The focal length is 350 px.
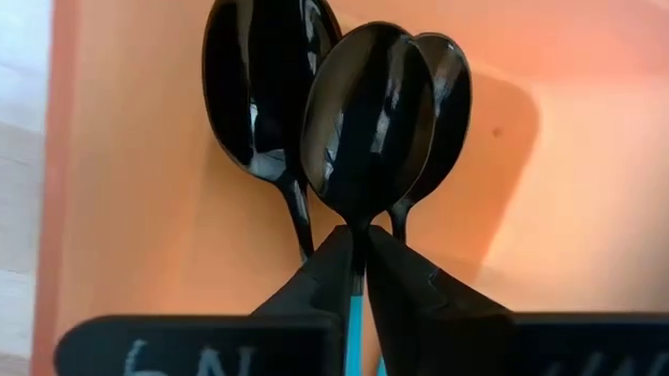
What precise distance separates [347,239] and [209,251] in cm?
5.0

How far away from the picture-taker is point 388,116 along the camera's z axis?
85 mm

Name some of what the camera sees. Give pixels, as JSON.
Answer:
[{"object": "teal handle", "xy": [354, 334]}]

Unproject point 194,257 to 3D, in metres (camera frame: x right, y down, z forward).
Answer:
(-0.046, 0.023, 0.114)

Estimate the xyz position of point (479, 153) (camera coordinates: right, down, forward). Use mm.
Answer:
(51, -12, 123)

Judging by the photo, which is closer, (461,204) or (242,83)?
(242,83)

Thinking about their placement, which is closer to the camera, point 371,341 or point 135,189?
point 135,189

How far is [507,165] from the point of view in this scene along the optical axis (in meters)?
0.13

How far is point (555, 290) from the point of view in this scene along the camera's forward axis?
5.95 inches

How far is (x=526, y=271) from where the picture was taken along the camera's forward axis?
0.14 meters

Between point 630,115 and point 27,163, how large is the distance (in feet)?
0.66

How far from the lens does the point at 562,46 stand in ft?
0.38

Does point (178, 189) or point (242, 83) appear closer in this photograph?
point (242, 83)

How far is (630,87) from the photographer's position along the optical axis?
127mm

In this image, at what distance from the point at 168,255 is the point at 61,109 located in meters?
0.05

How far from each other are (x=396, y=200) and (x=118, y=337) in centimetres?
7.3

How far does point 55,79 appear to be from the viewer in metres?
0.09

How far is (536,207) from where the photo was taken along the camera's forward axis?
0.14 meters
